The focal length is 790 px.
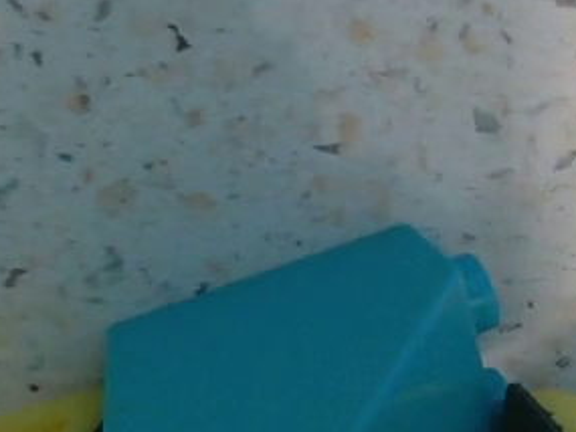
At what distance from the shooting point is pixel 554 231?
0.102 metres

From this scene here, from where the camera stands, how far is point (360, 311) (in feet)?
0.281

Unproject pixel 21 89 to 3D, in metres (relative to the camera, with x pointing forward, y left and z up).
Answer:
(0.084, 0.028, 0.014)

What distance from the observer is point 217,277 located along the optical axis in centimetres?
9.4

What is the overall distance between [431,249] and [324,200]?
0.014 metres

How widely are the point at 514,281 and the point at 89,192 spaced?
5.5cm

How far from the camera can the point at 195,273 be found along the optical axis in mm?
94

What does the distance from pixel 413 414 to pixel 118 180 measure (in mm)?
40

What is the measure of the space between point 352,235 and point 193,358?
24 millimetres

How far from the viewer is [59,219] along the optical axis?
0.088 m

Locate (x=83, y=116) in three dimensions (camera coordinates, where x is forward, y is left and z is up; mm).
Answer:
(86, 22, 11)

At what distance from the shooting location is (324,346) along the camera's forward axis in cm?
8.3

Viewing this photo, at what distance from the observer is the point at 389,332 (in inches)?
3.25

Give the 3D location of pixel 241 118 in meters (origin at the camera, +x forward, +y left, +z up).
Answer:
(0.089, 0.005, 0.011)

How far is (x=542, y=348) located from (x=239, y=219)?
1.79 inches

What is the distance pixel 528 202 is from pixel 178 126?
45 millimetres

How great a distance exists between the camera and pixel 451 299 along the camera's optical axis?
8.6cm

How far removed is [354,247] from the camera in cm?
9.5
